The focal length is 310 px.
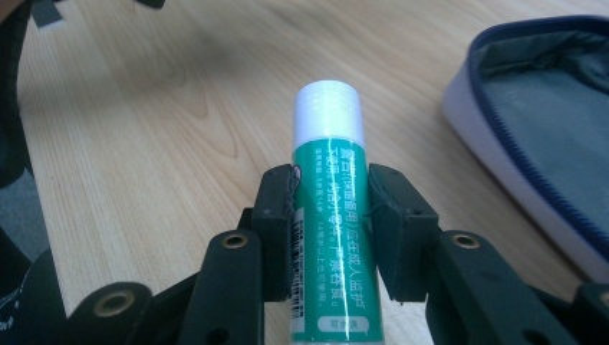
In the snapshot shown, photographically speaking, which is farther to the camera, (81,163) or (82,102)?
(82,102)

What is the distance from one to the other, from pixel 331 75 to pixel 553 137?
12.8cm

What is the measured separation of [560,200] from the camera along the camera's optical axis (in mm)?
106

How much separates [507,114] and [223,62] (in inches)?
7.13

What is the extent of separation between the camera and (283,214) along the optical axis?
0.07m

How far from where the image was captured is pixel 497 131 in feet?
0.40

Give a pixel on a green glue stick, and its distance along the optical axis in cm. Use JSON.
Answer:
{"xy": [329, 209], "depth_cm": 8.6}

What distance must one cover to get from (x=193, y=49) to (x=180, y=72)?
26mm

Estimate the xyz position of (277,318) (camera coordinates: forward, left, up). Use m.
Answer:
(0.123, 0.010, -0.058)

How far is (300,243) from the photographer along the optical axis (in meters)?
0.08

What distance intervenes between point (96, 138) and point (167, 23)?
123 millimetres

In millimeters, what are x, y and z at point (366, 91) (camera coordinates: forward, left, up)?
(197, -40, 51)

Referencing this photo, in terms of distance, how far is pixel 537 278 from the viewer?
0.13 m

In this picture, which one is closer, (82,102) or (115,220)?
(115,220)

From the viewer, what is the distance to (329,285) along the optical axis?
7.6 cm

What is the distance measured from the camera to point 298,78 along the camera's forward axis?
0.21 metres

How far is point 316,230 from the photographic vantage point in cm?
8.3

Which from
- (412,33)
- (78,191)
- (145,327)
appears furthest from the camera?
(412,33)
